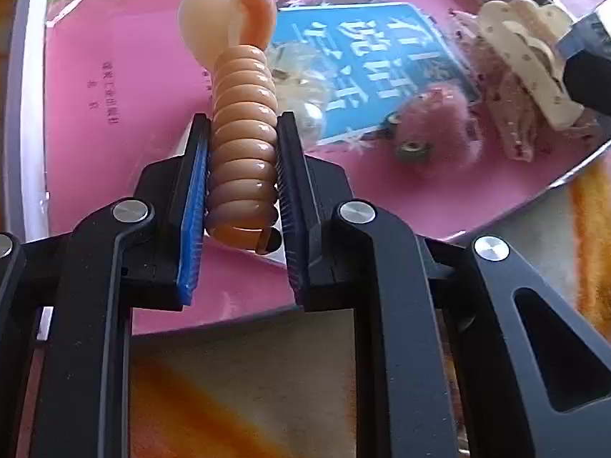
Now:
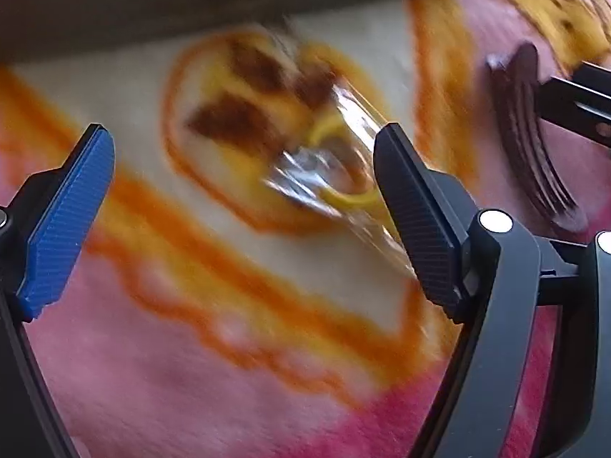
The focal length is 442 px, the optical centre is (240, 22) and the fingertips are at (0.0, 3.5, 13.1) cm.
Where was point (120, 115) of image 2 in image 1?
[306, 412]
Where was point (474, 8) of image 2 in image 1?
out of view
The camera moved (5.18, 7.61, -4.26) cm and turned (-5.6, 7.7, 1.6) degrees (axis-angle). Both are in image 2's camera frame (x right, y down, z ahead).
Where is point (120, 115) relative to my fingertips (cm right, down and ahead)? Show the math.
In image 1: (306, 412)
Lens distortion: too large to triangulate
Estimated depth ≈ 15.1 cm
Right of the camera ≈ -4.3 cm
Down from the camera ≈ 3.3 cm
From the fingertips = (right, down, depth) - fingertips = (-4.3, 3.3, 15.1) - (0.0, 3.5, 13.1) = (-4.3, -0.2, 2.0) cm
Is that point where the fingertips would close? no
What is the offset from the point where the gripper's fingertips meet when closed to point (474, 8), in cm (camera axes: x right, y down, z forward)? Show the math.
In image 1: out of view, so can't triangulate
Estimated depth ≈ 25.1 cm
Right of the camera ≈ 14.8 cm
Down from the camera ≈ -0.9 cm
From the fingertips = (right, down, depth) - fingertips = (14.8, -0.9, 25.1) - (0.0, 3.5, 13.1) = (14.8, -4.4, 12.0) cm
Is that point where the fingertips would close? no
